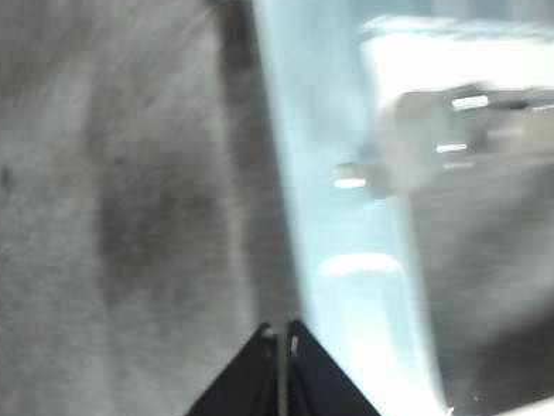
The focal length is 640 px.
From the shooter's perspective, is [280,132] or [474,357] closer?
[280,132]

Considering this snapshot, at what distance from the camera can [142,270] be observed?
0.572 feet

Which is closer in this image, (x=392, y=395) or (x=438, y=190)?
(x=392, y=395)

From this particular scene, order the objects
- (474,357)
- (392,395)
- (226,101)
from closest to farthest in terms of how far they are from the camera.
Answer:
(392,395), (226,101), (474,357)

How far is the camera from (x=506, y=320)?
22.5 centimetres

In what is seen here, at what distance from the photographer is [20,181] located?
0.164m

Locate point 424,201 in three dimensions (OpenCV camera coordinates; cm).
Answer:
(5.1, -0.2, 21.9)

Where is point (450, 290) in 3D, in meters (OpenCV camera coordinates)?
(0.058, 0.028, 0.217)

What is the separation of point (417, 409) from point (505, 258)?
0.311ft

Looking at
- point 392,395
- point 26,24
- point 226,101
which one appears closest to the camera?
point 392,395

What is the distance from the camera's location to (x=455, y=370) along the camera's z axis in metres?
0.212

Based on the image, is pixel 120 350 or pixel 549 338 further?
pixel 549 338

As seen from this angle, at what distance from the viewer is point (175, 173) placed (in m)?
0.182

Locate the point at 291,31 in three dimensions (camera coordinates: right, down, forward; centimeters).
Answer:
(0.4, -4.3, 15.6)

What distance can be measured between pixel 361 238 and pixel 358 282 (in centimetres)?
1.1

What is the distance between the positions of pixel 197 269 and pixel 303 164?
50 millimetres

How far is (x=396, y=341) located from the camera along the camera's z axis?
154mm

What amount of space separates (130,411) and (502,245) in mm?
139

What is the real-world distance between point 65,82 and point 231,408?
117mm

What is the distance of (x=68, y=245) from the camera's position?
167 millimetres

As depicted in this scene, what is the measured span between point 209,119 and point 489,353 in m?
0.123

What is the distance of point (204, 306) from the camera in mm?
180

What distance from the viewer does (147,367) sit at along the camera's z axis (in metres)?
0.171
